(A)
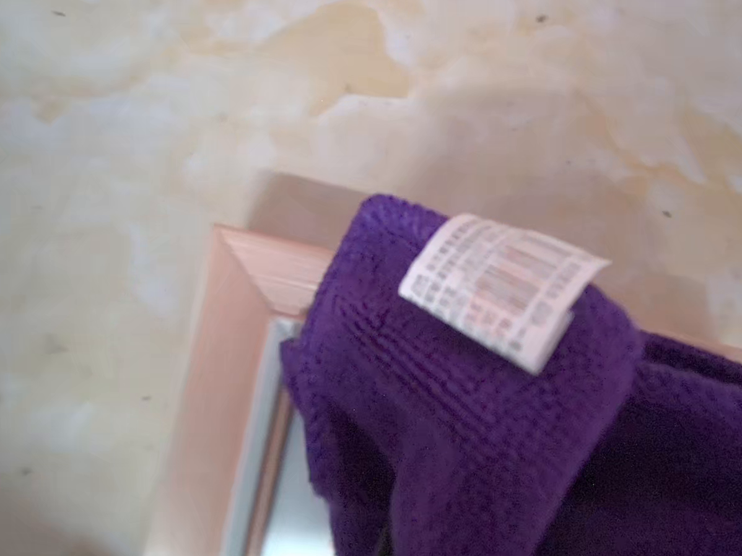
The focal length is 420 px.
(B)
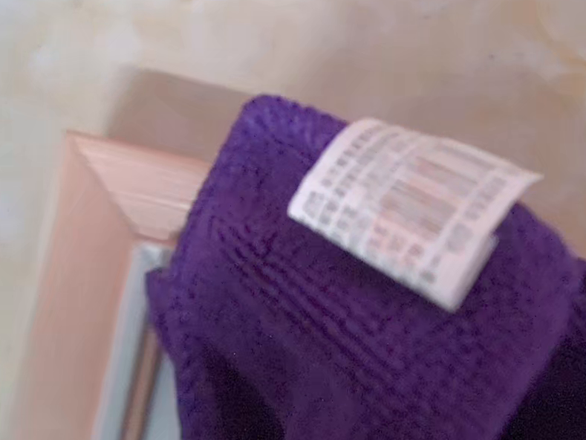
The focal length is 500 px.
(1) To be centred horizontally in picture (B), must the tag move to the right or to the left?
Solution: left
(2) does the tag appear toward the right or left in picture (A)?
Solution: right
